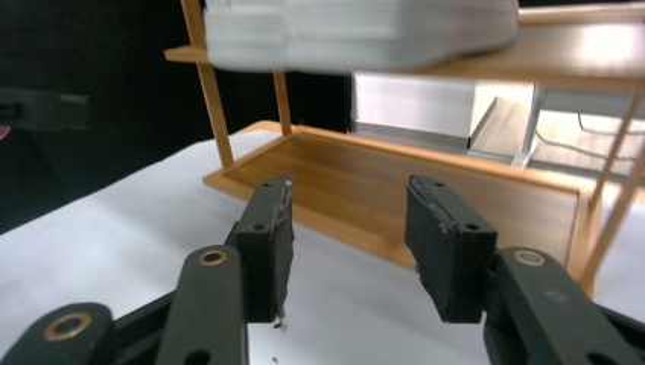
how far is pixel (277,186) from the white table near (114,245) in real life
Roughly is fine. Close to 38 cm.
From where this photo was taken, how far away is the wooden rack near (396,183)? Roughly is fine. Its depth is about 44 cm.
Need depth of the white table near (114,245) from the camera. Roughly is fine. Looks like 39 cm.
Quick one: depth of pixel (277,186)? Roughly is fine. About 10 cm.
